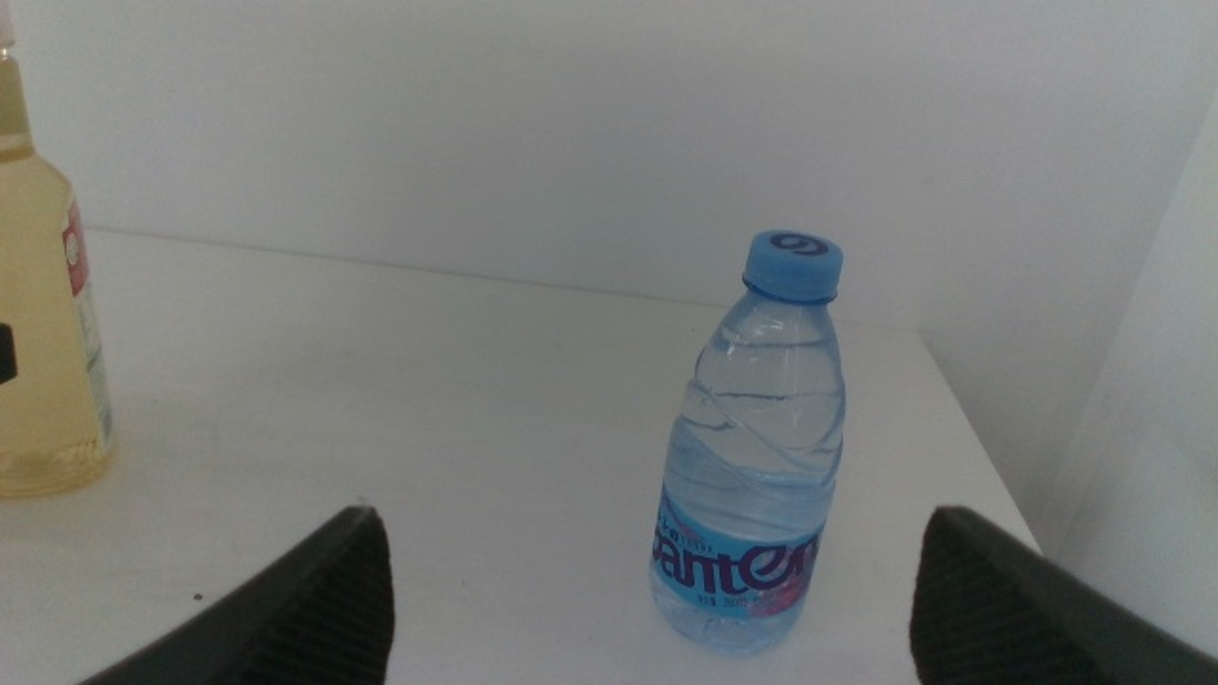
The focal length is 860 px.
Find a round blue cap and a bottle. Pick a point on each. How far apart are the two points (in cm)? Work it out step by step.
Round blue cap: pixel (792, 267), depth ≈ 28.0 cm
Bottle: pixel (754, 444), depth ≈ 30.4 cm
Difference in the image plane ≈ 6.1 cm
Depth difference = 30.4 − 28.0 = 2.4 cm
Total distance = √(difference in the image plane² + depth difference²) = √(6.1² + 2.4²) = 6.6 cm
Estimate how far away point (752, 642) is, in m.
0.34
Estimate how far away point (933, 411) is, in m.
0.55
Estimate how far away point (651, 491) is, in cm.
44.0
